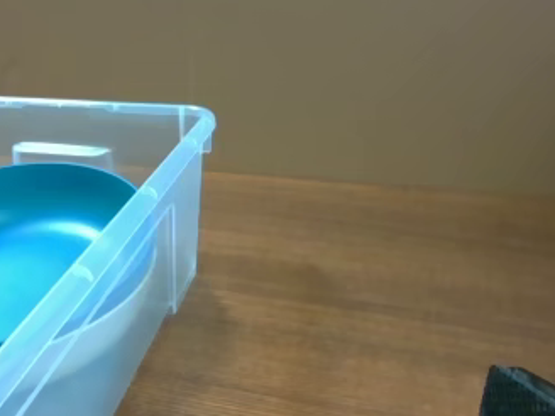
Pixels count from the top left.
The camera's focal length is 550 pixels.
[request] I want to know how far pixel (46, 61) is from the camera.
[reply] 62.2 centimeters
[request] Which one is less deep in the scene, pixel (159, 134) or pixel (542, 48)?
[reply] pixel (159, 134)
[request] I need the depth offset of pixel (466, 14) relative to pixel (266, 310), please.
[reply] 11.1 centimeters
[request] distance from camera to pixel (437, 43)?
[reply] 54.9 centimeters
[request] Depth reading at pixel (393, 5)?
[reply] 53.8 centimeters
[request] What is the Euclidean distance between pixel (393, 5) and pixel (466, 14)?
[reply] 6.8 centimeters
